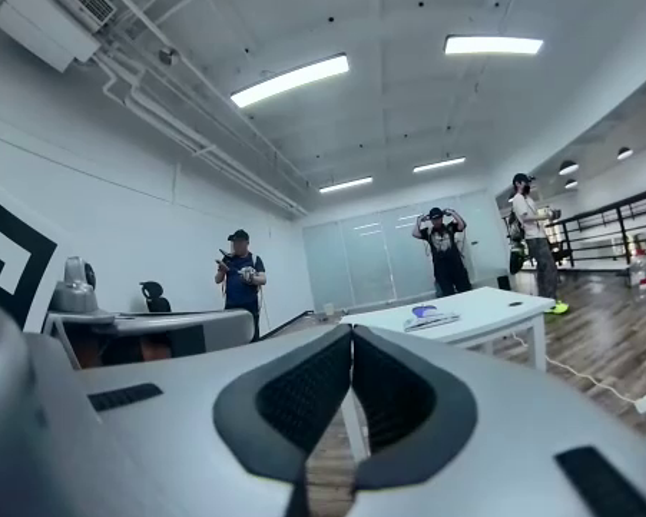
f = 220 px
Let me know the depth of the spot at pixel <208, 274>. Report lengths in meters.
2.9
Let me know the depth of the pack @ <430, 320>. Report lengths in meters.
0.8
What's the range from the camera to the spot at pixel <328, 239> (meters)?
5.8
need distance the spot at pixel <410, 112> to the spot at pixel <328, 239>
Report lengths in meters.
3.7
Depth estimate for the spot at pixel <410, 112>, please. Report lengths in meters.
3.3
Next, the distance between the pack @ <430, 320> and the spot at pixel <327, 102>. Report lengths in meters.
3.6
